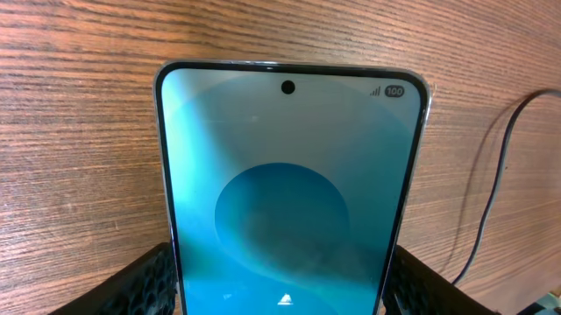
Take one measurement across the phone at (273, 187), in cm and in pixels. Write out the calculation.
Actual span ≈ 6.8 cm
Endpoints: (165, 187), (408, 187)
Span in the image = 408 - 165 = 243 px
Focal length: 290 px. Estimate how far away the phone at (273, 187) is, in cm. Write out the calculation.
Distance = focal length × actual span / span in the image = 290 × 6.8 / 243 = 8.1 cm
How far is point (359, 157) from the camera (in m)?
0.076
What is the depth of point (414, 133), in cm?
7.4
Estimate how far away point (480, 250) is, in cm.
32.8
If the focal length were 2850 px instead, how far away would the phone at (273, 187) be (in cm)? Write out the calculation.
Distance = focal length × actual span / span in the image = 2850 × 6.8 / 243 = 79.8 cm
